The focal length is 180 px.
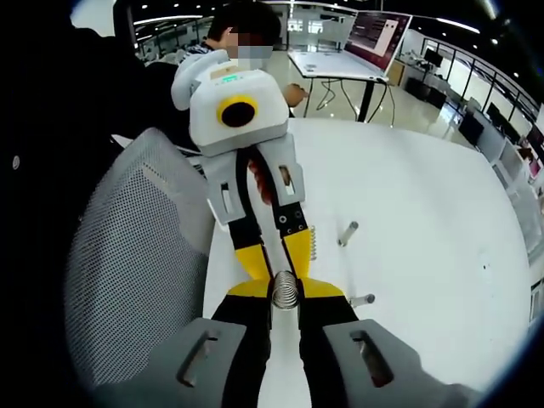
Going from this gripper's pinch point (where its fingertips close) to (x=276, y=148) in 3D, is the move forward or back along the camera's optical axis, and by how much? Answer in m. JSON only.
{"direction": "forward", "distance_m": 0.021}

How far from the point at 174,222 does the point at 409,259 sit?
1.231 ft

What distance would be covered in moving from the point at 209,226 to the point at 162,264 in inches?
4.56

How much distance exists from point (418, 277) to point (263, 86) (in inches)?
12.95

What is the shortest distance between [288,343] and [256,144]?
0.23m

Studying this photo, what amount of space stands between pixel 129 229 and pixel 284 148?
7.97 inches

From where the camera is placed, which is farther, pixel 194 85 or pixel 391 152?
pixel 391 152

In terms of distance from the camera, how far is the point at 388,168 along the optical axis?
35.2 cm

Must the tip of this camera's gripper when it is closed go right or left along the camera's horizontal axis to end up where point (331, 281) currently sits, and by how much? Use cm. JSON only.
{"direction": "right", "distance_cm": 6.8}

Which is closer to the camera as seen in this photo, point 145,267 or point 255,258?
point 255,258

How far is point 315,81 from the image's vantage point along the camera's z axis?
2333 mm

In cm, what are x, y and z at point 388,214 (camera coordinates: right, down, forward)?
(19.9, 2.4, 28.3)

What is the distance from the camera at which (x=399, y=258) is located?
0.765 ft

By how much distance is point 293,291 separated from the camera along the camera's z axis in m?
0.11

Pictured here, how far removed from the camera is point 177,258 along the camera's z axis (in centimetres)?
22.2

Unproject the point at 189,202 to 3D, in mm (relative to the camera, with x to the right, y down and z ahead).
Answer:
(-144, 2, 264)

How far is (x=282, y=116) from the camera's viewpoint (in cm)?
12.2

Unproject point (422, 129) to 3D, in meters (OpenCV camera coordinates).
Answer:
(2.237, -1.116, 1.967)

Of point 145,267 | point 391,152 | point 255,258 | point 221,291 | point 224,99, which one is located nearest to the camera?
point 224,99

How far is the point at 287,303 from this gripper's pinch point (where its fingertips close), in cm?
2.6

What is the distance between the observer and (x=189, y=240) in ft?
0.83

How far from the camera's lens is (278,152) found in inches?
5.78

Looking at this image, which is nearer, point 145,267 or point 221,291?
point 145,267

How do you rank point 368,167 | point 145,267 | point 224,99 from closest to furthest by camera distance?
point 224,99, point 145,267, point 368,167

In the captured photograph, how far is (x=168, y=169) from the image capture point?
0.23 metres

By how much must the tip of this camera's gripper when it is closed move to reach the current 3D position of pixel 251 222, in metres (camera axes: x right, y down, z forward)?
(-0.025, -0.046, 0.011)

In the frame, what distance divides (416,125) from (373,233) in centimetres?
293.7
